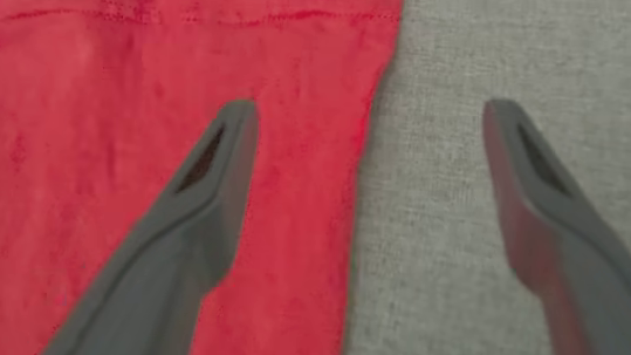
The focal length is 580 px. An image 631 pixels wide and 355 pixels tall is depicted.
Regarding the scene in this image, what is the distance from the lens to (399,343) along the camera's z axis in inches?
6.80

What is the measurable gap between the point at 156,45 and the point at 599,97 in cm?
17.0

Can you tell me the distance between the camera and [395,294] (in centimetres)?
17.7

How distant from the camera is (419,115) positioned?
19.6cm

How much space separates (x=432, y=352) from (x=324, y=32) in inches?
4.67

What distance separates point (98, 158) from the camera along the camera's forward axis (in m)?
0.22

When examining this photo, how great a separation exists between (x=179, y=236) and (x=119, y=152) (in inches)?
5.86

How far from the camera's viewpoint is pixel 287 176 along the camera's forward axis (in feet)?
0.65

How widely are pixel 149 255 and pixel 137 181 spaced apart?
140mm

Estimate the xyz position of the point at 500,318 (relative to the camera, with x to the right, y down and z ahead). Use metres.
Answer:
(0.053, 0.040, 0.168)

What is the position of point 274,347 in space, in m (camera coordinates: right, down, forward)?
(-0.012, 0.049, 0.179)

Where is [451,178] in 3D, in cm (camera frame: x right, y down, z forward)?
(4.4, 0.0, 18.5)

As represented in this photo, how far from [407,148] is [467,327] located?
0.06 meters

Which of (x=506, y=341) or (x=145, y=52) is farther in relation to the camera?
(x=145, y=52)

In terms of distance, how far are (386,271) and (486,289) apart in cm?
3.0

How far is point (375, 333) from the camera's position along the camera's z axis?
175mm

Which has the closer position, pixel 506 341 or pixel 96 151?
pixel 506 341

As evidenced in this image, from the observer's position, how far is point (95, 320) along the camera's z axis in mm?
70

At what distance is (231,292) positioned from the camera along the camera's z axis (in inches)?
7.36

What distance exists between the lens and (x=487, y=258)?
0.17 meters
